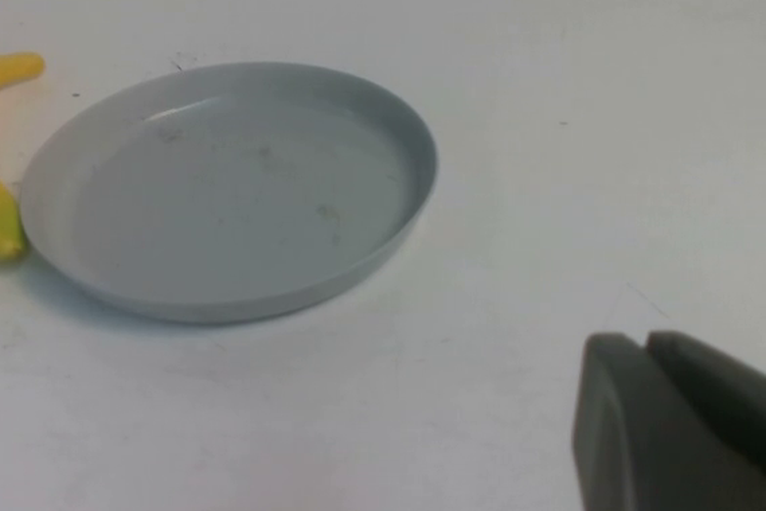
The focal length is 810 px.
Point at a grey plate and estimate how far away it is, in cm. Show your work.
Pixel: (229, 194)
Edge pixels: (24, 227), (436, 159)
Size in pixels = sqrt((436 - 24)**2 + (227 - 159)**2) = 418 px
Physical size ~ 19.3 cm
Distance from the camera = focal length * physical size / size in pixels = 810 * 19.3 / 418 = 37.4 cm
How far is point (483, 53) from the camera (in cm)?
50.5
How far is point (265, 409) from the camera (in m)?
0.30
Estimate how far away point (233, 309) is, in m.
0.32
